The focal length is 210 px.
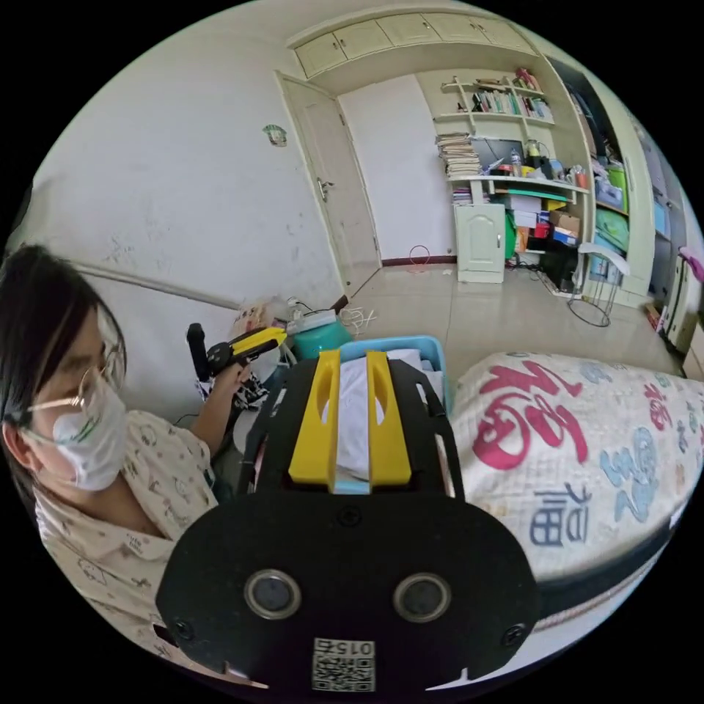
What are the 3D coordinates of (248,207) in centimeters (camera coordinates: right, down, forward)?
(-72.8, -108.8, 117.2)

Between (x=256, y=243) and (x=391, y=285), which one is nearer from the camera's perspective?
(x=256, y=243)

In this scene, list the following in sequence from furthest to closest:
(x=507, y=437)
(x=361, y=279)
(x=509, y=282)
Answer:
(x=361, y=279), (x=509, y=282), (x=507, y=437)

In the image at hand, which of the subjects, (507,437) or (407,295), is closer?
(507,437)

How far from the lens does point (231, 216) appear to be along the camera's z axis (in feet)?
3.547

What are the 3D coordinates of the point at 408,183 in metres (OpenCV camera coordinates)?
(0.822, -2.425, 2.227)

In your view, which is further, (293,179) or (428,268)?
(428,268)

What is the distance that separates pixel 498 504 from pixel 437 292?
7.689 feet

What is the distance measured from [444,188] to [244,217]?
2570mm

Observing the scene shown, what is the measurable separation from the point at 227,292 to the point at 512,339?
212.6cm

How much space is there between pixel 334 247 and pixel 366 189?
55.29 inches

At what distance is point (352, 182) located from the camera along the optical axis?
2.175 metres

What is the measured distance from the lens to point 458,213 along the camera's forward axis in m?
1.721

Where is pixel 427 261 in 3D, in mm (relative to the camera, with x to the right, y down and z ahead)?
(1238, -1528, 2958)

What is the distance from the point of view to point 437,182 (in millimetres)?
2059

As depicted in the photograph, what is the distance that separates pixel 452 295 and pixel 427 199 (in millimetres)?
1524

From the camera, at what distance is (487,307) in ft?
5.724

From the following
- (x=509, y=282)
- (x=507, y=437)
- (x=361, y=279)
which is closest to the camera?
(x=507, y=437)

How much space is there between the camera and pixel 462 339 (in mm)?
1531

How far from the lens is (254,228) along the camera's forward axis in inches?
49.53

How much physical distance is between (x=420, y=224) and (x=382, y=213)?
1.978 feet

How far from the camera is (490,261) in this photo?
1910 millimetres

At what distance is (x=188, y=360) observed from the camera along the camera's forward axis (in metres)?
1.006
